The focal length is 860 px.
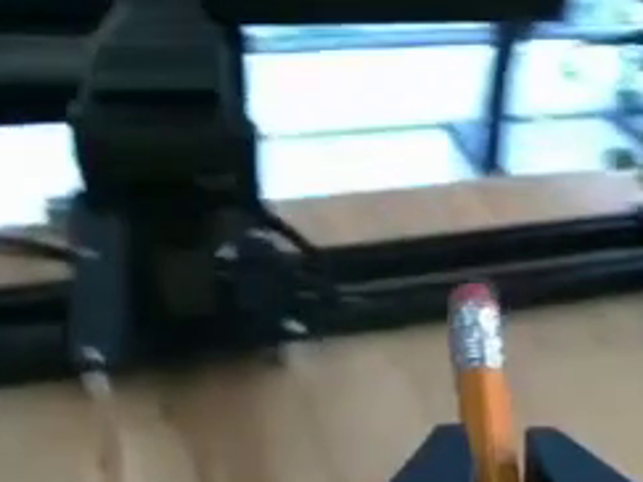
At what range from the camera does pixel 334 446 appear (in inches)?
17.06

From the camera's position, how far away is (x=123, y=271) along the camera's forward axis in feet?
1.663

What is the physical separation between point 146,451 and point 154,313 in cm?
8.5

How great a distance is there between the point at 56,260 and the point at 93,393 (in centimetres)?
14.7

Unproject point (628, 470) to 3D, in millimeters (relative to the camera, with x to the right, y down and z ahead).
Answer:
(155, 116, 413)

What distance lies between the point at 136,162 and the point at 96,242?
0.467 ft

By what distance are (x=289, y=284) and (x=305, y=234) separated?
0.104m

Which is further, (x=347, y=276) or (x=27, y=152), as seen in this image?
(x=27, y=152)

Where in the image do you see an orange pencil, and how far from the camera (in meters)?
(482, 411), 0.101 meters

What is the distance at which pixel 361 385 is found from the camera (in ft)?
1.558

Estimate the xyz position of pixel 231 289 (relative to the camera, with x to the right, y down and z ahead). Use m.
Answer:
(-0.049, 0.029, 0.496)

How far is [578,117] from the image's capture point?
324.9 cm

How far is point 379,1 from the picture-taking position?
30.76 inches

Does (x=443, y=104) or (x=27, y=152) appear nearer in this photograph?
(x=27, y=152)

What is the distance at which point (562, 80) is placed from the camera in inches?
134.61

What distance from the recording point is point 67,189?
0.677 meters

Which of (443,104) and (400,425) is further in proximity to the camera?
(443,104)

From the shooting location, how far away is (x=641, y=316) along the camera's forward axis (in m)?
0.534
